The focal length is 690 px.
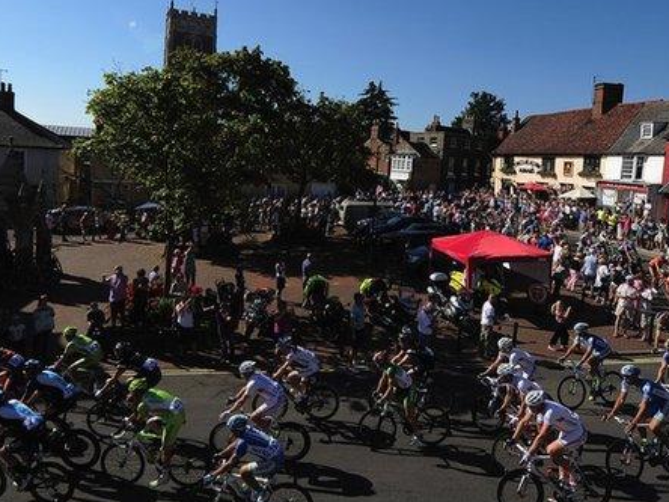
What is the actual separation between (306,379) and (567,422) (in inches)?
205

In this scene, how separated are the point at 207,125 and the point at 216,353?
7.14 m

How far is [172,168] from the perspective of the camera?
67.4ft

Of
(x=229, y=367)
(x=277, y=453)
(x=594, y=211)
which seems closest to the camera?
(x=277, y=453)

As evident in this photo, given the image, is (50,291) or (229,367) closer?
(229,367)

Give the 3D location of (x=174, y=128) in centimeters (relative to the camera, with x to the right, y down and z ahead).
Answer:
(-463, -354, 2047)

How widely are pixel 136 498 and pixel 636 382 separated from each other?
28.0 ft

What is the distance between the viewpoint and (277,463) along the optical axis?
941 cm

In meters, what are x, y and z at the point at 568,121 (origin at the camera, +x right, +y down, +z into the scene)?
(19.49, -10.80, 56.32)

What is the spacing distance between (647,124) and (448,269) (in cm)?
2683

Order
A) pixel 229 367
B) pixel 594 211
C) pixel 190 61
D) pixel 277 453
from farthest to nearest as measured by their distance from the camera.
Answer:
pixel 594 211 > pixel 190 61 > pixel 229 367 > pixel 277 453

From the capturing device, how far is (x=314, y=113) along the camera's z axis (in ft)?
110

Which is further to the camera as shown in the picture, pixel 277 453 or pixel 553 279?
pixel 553 279

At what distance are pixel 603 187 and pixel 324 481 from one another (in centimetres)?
4226

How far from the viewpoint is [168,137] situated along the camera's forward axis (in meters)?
20.5

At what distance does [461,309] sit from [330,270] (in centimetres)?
1008

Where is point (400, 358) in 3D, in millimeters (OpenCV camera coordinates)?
(1295, 2109, 13569)

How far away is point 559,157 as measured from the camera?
5341 centimetres

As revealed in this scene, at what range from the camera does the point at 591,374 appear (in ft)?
47.8

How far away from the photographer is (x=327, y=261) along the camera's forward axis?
30407 mm

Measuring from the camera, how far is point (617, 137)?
48327mm

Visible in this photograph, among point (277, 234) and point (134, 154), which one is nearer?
point (134, 154)

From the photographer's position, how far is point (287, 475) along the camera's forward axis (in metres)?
11.2
